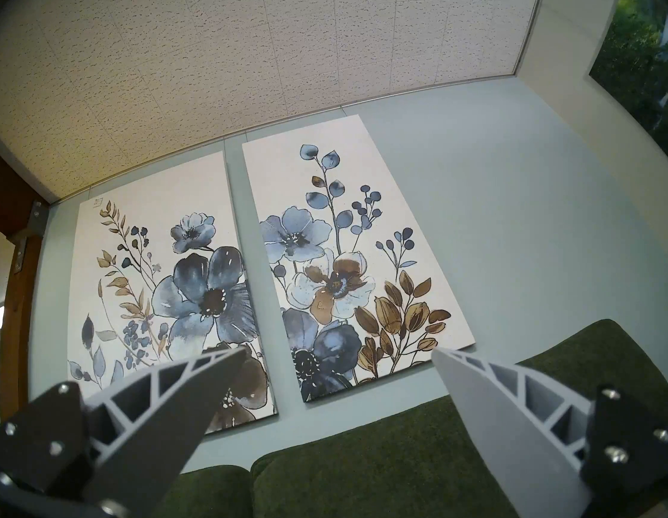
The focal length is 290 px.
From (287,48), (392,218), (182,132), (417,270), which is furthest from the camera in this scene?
(182,132)

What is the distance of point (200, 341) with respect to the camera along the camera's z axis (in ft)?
3.261

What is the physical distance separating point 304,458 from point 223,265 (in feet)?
2.570

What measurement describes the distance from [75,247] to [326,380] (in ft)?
4.362

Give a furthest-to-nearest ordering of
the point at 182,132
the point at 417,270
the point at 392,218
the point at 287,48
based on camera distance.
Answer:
the point at 182,132
the point at 287,48
the point at 392,218
the point at 417,270

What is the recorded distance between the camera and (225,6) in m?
1.045

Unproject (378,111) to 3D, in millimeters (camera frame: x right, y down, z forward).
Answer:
(240, -804, 1554)

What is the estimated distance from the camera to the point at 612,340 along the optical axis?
609 mm

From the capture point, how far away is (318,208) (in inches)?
48.02

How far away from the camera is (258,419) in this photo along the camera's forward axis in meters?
0.871

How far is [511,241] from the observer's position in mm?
1146

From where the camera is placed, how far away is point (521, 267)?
1088 millimetres

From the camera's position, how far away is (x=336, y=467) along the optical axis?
20.55 inches

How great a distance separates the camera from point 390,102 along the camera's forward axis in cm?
159.1

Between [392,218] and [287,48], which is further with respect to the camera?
[287,48]

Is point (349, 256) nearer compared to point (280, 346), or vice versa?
point (280, 346)

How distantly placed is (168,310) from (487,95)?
2.004 meters

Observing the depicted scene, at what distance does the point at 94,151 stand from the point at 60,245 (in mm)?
516

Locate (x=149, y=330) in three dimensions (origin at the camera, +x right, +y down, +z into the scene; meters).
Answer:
(-0.693, 0.262, 1.021)

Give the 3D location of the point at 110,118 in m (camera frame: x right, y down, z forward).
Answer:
(-1.084, -0.690, 1.246)

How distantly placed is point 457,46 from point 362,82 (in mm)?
594

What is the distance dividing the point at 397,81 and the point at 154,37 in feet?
4.099

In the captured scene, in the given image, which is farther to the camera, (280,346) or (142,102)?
(142,102)
